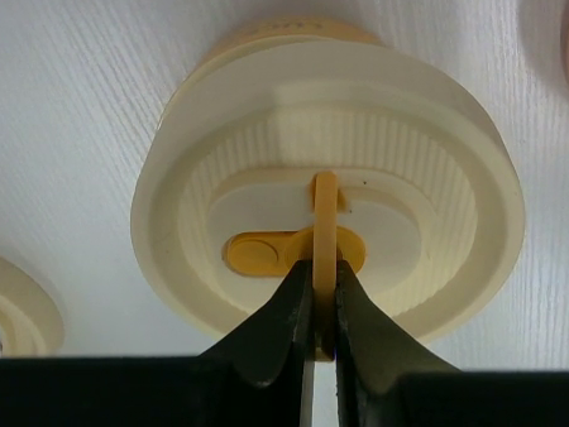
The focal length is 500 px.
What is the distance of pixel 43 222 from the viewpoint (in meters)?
0.265

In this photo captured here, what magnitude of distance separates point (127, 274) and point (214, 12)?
6.10 inches

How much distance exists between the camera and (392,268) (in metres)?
0.150

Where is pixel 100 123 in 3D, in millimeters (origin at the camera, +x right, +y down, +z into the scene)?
(-84, -41, 231)

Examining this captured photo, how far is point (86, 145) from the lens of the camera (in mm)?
238

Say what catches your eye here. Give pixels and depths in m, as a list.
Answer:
- lid [414,140]: 0.125 m

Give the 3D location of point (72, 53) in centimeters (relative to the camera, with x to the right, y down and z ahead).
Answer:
(-8.9, -6.7, 21.2)

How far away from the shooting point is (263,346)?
0.267ft

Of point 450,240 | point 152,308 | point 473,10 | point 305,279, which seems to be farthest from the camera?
point 152,308

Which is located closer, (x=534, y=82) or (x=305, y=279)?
(x=305, y=279)

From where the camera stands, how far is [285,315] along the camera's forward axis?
97 millimetres

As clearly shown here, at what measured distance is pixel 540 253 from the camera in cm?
26.0

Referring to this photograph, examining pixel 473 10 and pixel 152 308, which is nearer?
pixel 473 10

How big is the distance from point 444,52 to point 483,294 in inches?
4.19

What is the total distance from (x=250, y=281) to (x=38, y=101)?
0.457 feet

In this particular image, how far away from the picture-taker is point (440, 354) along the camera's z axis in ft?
1.016

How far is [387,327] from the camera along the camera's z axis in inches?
3.51
